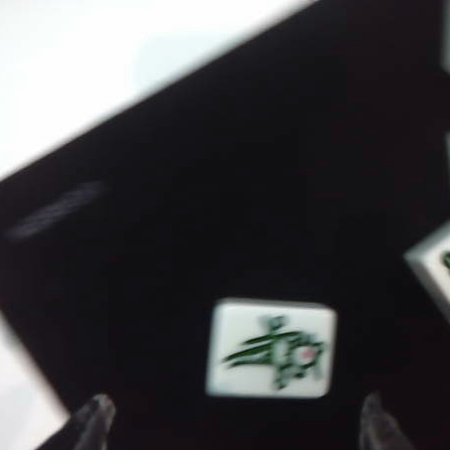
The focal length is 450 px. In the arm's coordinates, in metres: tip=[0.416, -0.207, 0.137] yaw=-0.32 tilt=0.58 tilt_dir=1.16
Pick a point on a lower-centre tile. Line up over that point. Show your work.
Lower-centre tile: at (270, 347)
Where the gripper would land: (238, 355)
Error right in the picture ≈ 0.011 m
Error up in the picture ≈ 0.004 m
Picture right, in the arm's axes = (cos(yaw), sin(yaw)) = (cos(-0.32), sin(-0.32)) = (0.949, -0.315)
Picture up, in the arm's axes = (-sin(yaw), cos(yaw)) = (0.315, 0.949)
Move = error right × picture right + error up × picture up = 0.011 × (0.949, -0.315) + 0.004 × (0.315, 0.949) = (0.012, 0.000) m
Target = tip + move = (0.416, -0.207) + (0.012, 0.000) = (0.428, -0.207) m
Length of the move = √(0.012² + 0.000²) = 0.012 m
Lined up already (within 0.02 m)? 0.012 < 0.02, so yes
